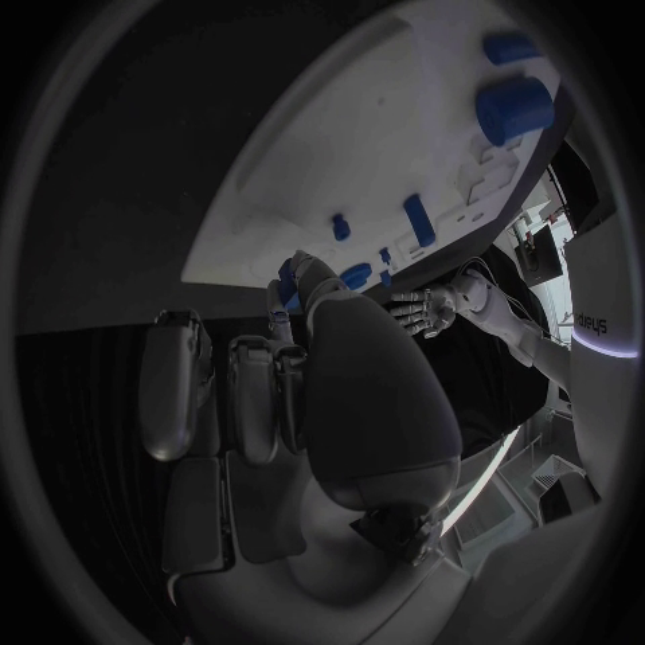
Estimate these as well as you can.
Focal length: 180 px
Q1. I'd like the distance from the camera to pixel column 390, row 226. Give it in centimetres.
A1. 17.1

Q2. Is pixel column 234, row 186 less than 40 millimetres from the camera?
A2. no

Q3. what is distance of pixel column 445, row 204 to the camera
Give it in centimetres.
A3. 18.0

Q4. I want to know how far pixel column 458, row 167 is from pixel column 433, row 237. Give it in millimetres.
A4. 79

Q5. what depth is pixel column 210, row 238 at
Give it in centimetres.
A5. 12.1

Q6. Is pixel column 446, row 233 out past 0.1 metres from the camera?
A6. yes

